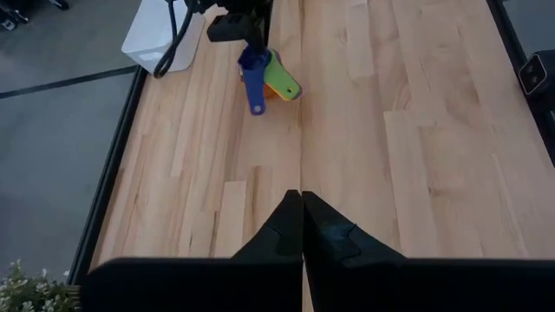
Question: What distance is the spot at pixel column 68, row 70 from the camera at?
(A) 248 cm
(B) 425 cm
Answer: (A) 248 cm

Question: What depth does the camera see the spot at pixel column 510, row 134 at?
(A) 19 cm
(B) 39 cm
Answer: (B) 39 cm

Question: Report the depth value at the spot at pixel column 494, row 104.
(A) 41 cm
(B) 84 cm
(C) 347 cm
(D) 171 cm
Answer: (A) 41 cm

Question: The spot at pixel column 52, row 299 closer than 20 cm to the lens?
(A) No
(B) Yes
Answer: (A) No

Question: Roughly how much farther back than the spot at pixel column 260, row 185 is the spot at pixel column 82, row 22?
(A) 154 cm
(B) 230 cm
Answer: (B) 230 cm

